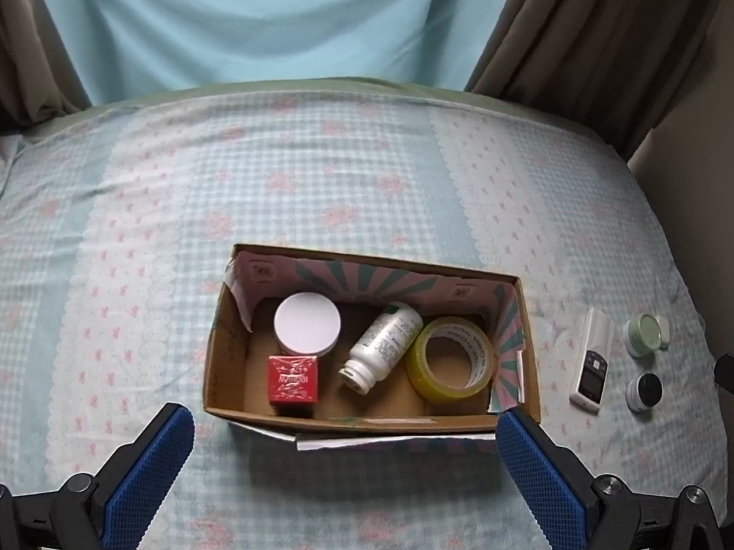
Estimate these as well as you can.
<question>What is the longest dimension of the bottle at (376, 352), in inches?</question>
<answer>I make the bottle at (376, 352) about 4.4 in.</answer>
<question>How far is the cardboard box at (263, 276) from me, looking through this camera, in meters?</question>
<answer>The depth is 0.398 m.</answer>
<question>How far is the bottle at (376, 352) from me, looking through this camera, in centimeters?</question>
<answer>The bottle at (376, 352) sits about 37.6 cm away.</answer>
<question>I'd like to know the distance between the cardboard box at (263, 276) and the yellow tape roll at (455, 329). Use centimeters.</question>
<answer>About 23.2 cm.</answer>
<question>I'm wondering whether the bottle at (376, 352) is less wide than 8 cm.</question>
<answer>Yep</answer>
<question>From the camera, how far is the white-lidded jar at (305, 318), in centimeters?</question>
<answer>It's 37.3 cm away.</answer>
